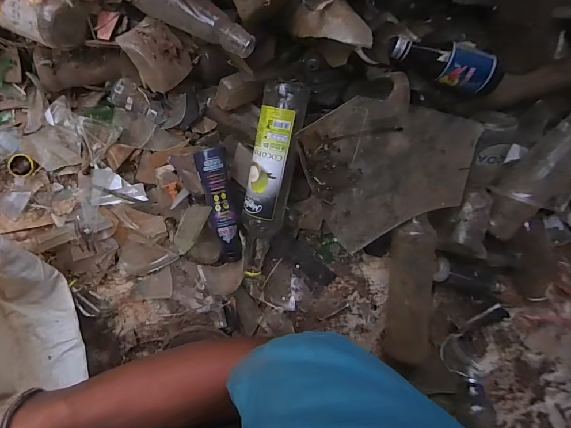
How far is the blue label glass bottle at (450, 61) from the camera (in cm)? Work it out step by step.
Edges: (390, 41), (499, 82)
Real size ≈ 14.6 cm
Apparent size = √((499 − 390)² + (82 − 41)²) = 116 px
Focal length ≈ 340 px
Distance from the camera = focal length × real size / apparent size = 340 × 14.6 / 116 = 42.8 cm
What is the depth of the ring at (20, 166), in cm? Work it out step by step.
Edges: (7, 165), (38, 165)
Real size ≈ 4.5 cm
Apparent size = 38 − 7 = 31 px
Distance from the camera = focal length × real size / apparent size = 340 × 4.5 / 31 = 49.4 cm
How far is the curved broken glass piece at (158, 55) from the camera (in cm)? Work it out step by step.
Edges: (136, 24), (178, 85)
Real size ≈ 9.7 cm
Apparent size = √((178 − 136)² + (85 − 24)²) = 74 px
Distance from the camera = focal length × real size / apparent size = 340 × 9.7 / 74 = 44.6 cm
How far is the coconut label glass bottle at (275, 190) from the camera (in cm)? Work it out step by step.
Edges: (289, 81), (250, 276)
Real size ≈ 27.3 cm
Apparent size = √((289 − 250)² + (276 − 81)²) = 199 px
Distance from the camera = focal length × real size / apparent size = 340 × 27.3 / 199 = 46.6 cm
